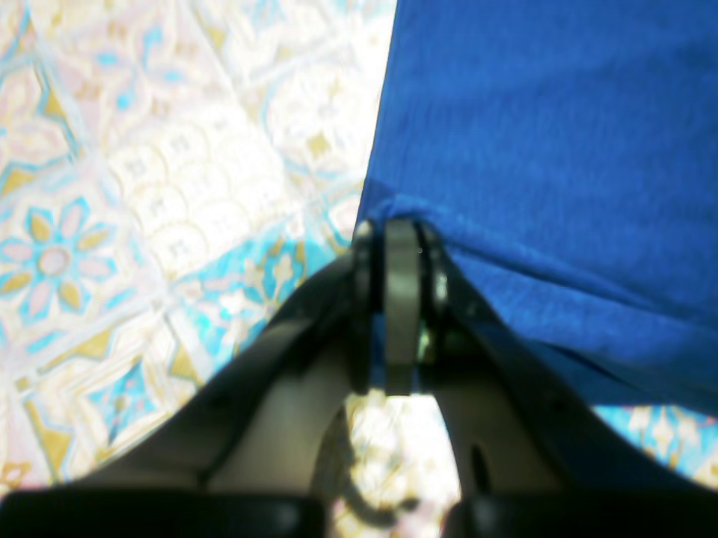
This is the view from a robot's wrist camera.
How far is the surface at (684,175) located from the surface at (316,128)?
25.8 centimeters

Find the difference in distance from the camera, the surface at (119,134) versus the surface at (624,380).
4.7 centimeters

Depth estimate for the surface at (152,77), please.
27.7 centimeters

does the camera sit more than 20 centimeters from the surface at (684,175)
True or false?
True

Could you estimate how far the surface at (49,217) is from the camera?
25.4 centimeters

Kindly provide the distance between the surface at (541,230) and the surface at (624,380).
10.3 centimeters

How far away does the surface at (316,128) sit from the point where this was shot?
27.0 centimeters

what is distance of the surface at (541,230) to the camera
25.8 centimeters

